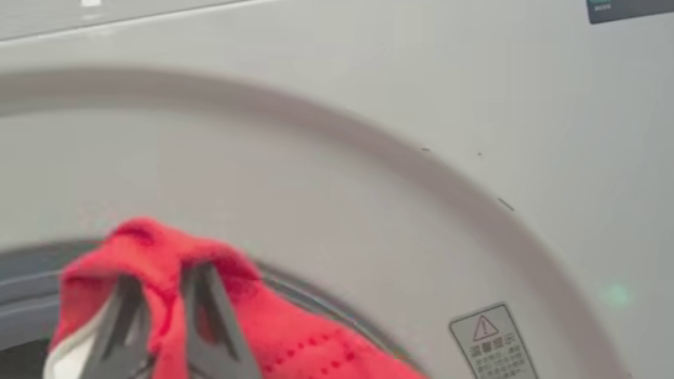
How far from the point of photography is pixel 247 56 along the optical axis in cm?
20.5

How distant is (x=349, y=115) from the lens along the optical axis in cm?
22.3

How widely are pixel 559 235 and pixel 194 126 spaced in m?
0.143

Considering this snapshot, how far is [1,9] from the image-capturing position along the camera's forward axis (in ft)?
0.559

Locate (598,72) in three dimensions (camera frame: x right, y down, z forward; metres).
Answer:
(0.092, -0.042, 0.254)

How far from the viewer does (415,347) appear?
0.820 feet

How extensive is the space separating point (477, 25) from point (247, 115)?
0.288 feet

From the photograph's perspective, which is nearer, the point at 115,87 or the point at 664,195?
the point at 115,87

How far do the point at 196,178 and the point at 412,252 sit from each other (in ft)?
0.287

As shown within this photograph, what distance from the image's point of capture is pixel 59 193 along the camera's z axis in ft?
0.611

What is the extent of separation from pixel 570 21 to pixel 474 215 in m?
0.077

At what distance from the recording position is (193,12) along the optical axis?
7.68 inches

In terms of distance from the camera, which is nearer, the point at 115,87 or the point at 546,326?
the point at 115,87

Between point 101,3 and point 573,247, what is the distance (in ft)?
0.633

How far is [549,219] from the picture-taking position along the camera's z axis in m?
0.253

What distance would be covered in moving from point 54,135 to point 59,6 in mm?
41

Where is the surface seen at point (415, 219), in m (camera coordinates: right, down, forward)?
(0.027, 0.012, 0.241)

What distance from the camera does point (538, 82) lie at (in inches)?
9.59

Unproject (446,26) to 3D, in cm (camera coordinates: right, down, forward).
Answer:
(3.6, -5.6, 23.1)

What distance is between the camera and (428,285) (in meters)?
0.248
